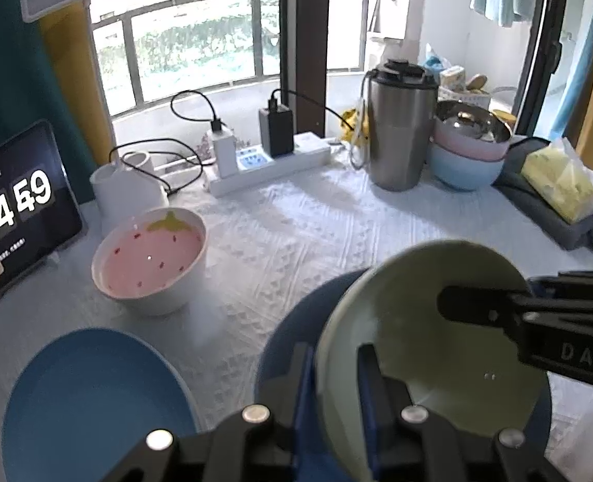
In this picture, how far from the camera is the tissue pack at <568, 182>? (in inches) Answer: About 12 in.
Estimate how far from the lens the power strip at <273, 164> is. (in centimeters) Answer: About 44 cm.
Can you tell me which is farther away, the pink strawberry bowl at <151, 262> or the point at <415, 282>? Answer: The pink strawberry bowl at <151, 262>.
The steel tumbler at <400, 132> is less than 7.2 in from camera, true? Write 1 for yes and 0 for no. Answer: 0
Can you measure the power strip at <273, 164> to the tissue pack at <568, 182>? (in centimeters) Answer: About 42 cm.
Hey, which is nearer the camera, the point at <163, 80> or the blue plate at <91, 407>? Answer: The blue plate at <91, 407>.
